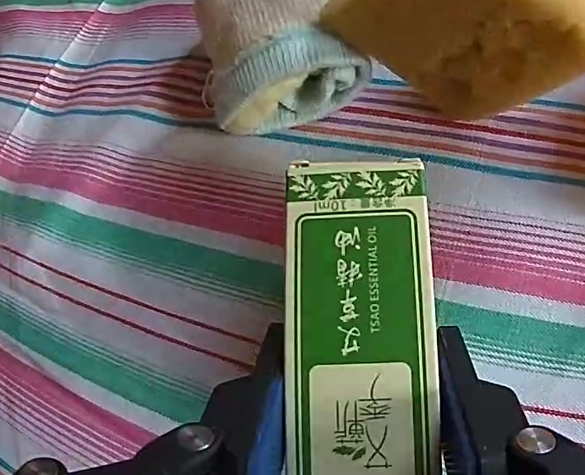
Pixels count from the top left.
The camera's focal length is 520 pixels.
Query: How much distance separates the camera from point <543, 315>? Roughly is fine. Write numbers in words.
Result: One hundred thirty-three millimetres
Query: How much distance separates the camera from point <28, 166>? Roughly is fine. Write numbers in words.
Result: Two hundred twenty-eight millimetres
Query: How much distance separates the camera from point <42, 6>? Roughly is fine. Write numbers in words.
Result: Three hundred three millimetres
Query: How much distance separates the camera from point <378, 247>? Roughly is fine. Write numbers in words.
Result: One hundred five millimetres
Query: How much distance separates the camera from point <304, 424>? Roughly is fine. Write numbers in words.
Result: Ninety-eight millimetres
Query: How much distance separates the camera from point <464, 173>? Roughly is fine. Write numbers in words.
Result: One hundred fifty-nine millimetres
